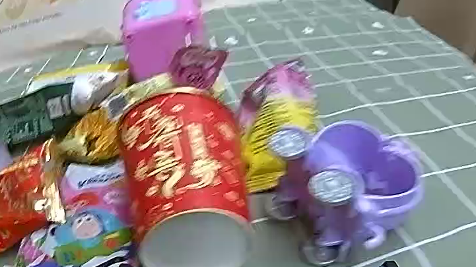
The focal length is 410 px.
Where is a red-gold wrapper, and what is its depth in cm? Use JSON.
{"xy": [6, 206], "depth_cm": 20.8}
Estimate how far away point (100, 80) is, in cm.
28.0
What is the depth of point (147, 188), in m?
0.171
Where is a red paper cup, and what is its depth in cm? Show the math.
Pixel: (184, 173)
Opposite edges: (131, 194), (244, 178)
Span in the image = sqrt((244 - 131)**2 + (194 - 178)**2) = 114 px
Physical span ~ 5.1 cm
Depth = focal length * physical span / span in the image = 410 * 5.1 / 114 = 18.3 cm
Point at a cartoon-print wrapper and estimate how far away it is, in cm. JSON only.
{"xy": [78, 245], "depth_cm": 18.9}
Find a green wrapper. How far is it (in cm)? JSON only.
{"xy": [19, 120], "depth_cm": 27.8}
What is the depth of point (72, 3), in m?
0.513
